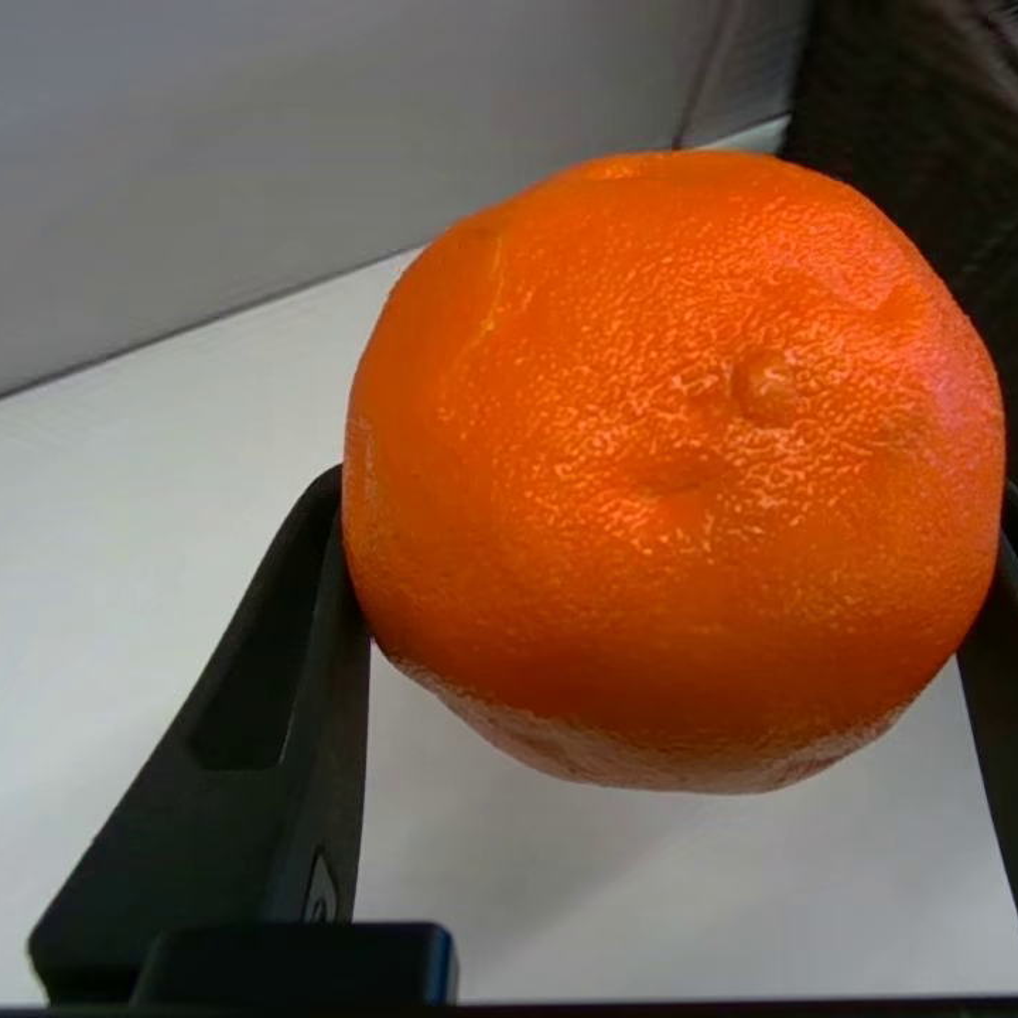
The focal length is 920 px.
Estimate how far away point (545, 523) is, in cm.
7.5
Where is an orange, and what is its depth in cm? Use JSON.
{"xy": [675, 465], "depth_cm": 7.5}
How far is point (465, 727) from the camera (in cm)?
20.3
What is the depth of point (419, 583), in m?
0.083
